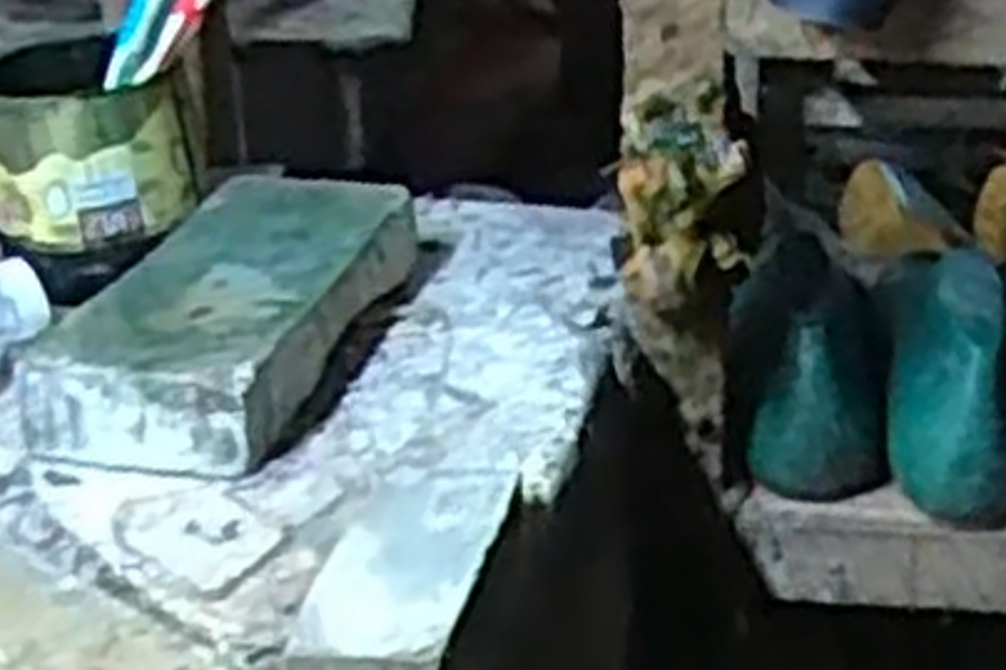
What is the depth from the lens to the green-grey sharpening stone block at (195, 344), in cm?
69.5
